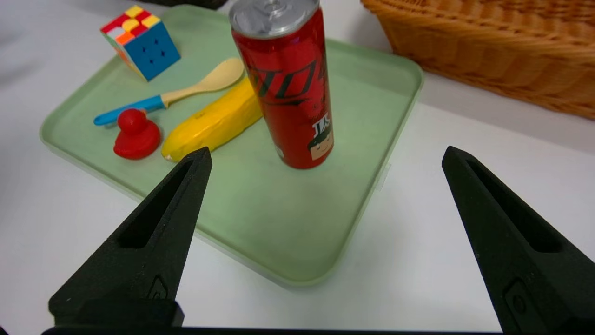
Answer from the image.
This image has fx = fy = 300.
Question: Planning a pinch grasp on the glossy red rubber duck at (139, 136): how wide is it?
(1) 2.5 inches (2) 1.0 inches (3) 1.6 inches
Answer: (3)

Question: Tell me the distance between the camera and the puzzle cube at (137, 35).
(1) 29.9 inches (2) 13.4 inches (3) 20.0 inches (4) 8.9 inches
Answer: (2)

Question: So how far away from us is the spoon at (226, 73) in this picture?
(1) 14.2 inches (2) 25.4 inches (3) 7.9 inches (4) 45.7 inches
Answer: (1)

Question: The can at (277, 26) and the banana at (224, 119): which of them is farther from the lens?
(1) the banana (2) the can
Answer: (1)

